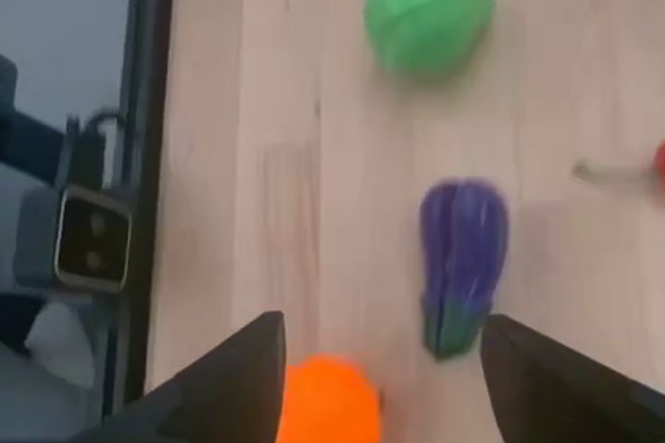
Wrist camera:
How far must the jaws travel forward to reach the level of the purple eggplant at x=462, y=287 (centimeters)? The purple eggplant at x=462, y=287: 8.9 cm.
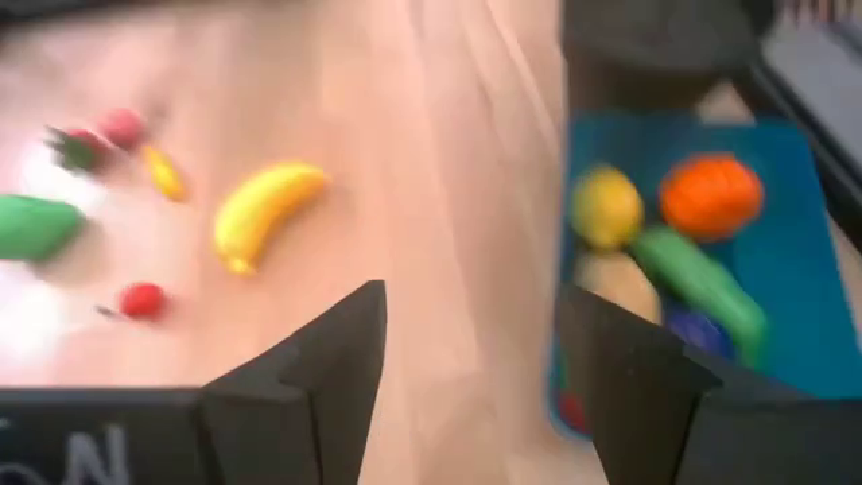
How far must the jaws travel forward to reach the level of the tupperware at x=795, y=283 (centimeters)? The tupperware at x=795, y=283: 10.6 cm.
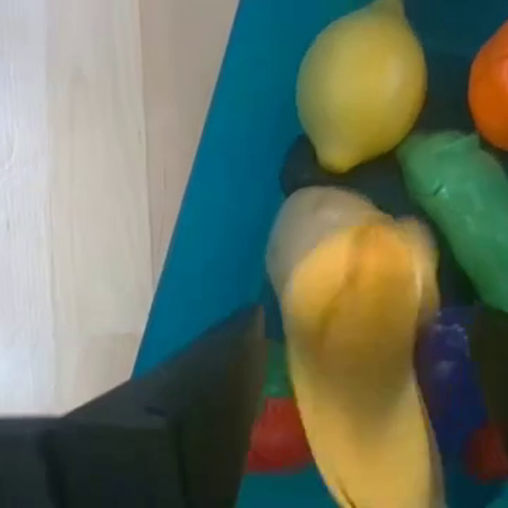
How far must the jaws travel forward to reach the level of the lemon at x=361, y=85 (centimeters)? The lemon at x=361, y=85: 5.4 cm.
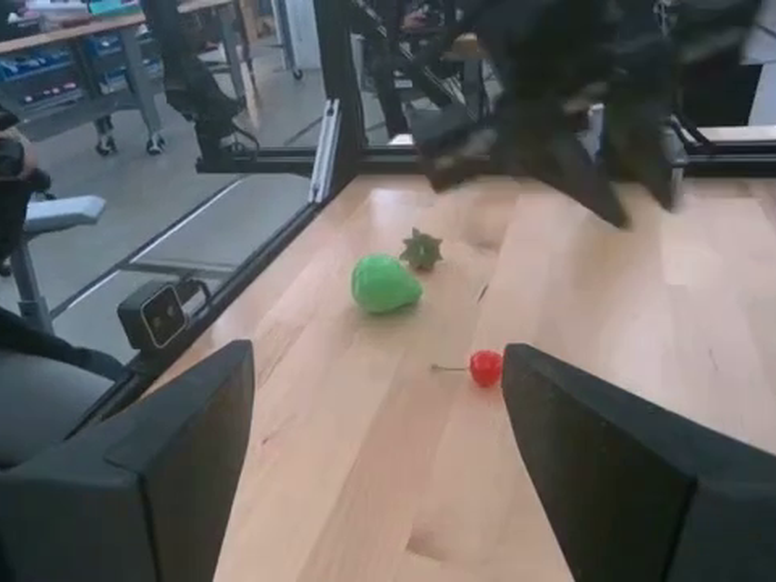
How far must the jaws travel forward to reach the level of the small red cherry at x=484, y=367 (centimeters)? The small red cherry at x=484, y=367: 22.2 cm.
